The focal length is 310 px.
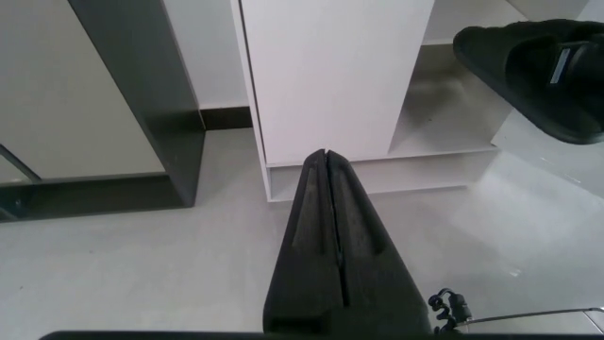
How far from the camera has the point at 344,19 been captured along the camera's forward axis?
395 millimetres

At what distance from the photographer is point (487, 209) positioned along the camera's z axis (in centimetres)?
70.4

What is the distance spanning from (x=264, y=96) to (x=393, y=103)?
8.26 inches

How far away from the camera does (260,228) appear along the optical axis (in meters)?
0.67

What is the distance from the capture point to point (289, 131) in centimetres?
53.5

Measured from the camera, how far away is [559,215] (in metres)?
0.69

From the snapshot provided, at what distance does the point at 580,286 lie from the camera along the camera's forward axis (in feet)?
1.99

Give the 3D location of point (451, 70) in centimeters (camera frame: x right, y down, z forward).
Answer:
(36.3, -24.8, 73.4)

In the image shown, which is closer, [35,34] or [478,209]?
[35,34]

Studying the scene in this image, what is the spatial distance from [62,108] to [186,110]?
26.9 cm

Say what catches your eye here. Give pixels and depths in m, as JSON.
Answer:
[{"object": "black slippers", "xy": [542, 57], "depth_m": 0.327}]

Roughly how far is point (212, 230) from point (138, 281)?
170 millimetres

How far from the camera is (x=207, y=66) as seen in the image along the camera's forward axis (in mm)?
719

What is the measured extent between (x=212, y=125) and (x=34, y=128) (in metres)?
0.40

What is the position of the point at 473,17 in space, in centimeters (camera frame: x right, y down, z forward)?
(30.3, -27.3, 53.4)

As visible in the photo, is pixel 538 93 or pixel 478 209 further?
pixel 478 209

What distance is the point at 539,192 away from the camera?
727 millimetres
